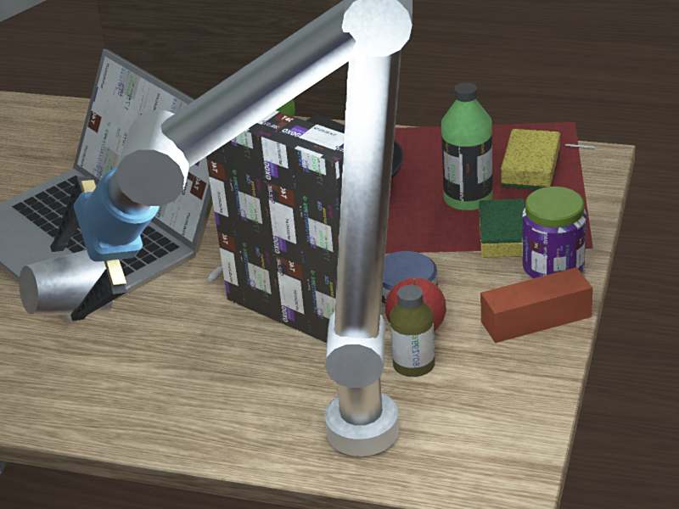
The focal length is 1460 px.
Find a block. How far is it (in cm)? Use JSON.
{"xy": [535, 304], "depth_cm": 181.1}
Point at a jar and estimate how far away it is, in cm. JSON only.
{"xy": [553, 232], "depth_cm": 185.9}
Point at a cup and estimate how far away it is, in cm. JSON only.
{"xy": [59, 284], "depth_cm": 157.2}
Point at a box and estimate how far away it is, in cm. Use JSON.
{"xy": [280, 219], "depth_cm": 177.5}
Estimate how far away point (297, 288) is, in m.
1.83
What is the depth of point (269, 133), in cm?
171.9
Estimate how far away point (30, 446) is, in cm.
173.5
